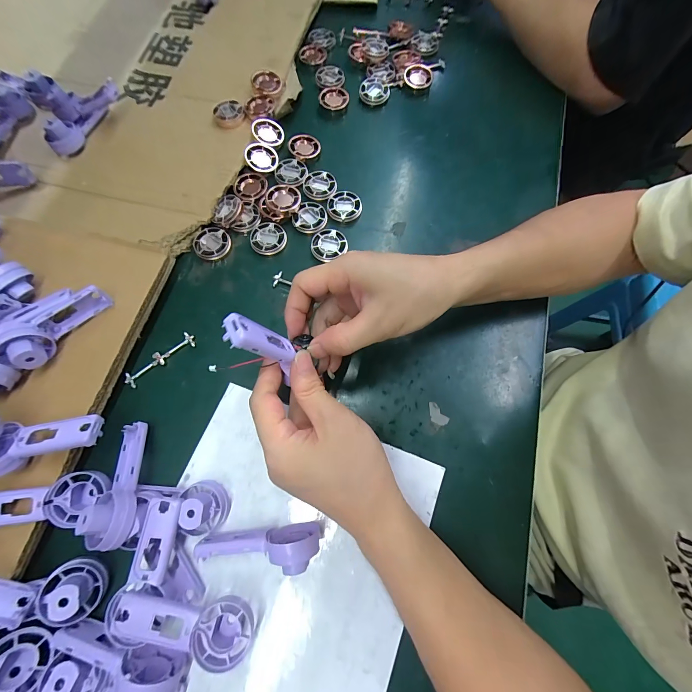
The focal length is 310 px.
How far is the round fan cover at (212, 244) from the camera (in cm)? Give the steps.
Endpoints: (192, 244), (231, 244)
Real size ≈ 4.4 cm
Size in pixels = 231 - 192 = 39 px
Depth = focal length · real size / size in pixels = 310 · 4.4 / 39 = 35.0 cm
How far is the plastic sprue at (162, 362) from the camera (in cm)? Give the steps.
Endpoints: (125, 384), (194, 336)
Real size ≈ 8.2 cm
Size in pixels = √((194 - 125)² + (384 - 336)²) = 84 px
Depth = focal length · real size / size in pixels = 310 · 8.2 / 84 = 30.3 cm
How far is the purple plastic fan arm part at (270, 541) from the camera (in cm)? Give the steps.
Endpoints: (193, 552), (321, 536)
Real size ≈ 10.0 cm
Size in pixels = √((321 - 193)² + (552 - 536)²) = 129 px
Depth = focal length · real size / size in pixels = 310 · 10.0 / 129 = 24.0 cm
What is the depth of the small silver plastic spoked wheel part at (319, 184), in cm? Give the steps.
Endpoints: (302, 186), (337, 186)
Real size ≈ 4.1 cm
Size in pixels = 337 - 302 = 35 px
Depth = focal length · real size / size in pixels = 310 · 4.1 / 35 = 36.3 cm
